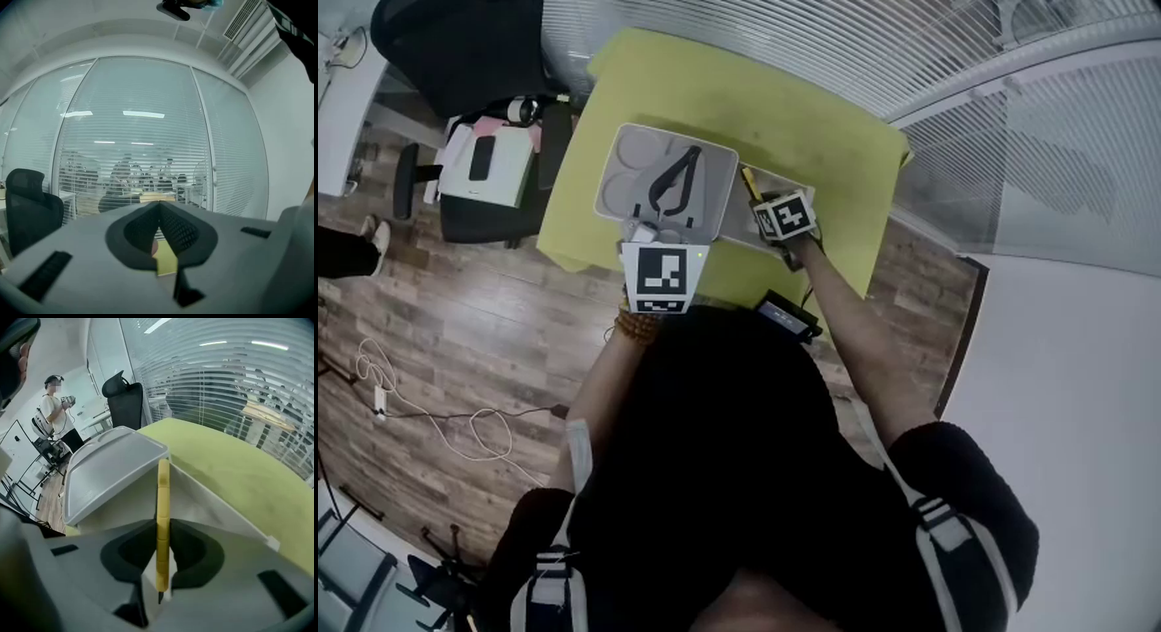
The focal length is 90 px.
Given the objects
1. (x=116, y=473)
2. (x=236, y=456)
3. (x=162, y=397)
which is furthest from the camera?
(x=162, y=397)

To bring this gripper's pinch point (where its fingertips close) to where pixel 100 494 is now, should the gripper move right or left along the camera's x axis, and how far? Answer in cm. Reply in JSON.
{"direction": "left", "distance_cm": 6.8}

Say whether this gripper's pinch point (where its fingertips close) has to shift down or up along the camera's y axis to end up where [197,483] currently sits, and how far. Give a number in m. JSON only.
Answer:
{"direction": "up", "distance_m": 0.041}

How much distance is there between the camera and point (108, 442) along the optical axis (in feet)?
0.669

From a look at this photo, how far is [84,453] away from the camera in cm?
20.7

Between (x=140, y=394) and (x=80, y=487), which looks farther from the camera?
(x=140, y=394)

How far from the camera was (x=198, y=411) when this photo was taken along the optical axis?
35.4 centimetres

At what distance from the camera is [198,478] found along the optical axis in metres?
0.190

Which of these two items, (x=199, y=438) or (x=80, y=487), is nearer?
(x=80, y=487)

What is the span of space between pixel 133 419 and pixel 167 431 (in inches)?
17.66

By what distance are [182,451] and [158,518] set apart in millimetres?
208

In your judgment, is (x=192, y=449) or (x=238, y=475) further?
(x=192, y=449)

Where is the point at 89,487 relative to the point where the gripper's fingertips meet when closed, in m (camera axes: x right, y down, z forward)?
(-0.105, -0.031, 0.020)

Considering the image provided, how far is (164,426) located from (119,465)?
343mm

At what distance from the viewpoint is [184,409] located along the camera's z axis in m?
0.408

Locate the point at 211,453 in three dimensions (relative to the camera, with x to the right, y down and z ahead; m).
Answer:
(0.151, -0.061, 0.228)

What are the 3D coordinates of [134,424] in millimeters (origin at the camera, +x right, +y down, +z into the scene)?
(-183, -398, 683)

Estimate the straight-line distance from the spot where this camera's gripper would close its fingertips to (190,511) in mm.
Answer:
70

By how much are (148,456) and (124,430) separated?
0.533 ft

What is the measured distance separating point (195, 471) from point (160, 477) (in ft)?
0.417

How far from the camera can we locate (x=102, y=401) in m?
1.089

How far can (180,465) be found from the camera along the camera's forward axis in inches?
8.87

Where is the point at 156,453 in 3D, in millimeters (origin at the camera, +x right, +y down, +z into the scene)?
(-2, -32, 139)

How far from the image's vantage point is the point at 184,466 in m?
0.221

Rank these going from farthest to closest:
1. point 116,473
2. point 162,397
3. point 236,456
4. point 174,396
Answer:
point 162,397 → point 174,396 → point 236,456 → point 116,473

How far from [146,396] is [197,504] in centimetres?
79.4

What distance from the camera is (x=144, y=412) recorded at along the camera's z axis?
70.4 cm
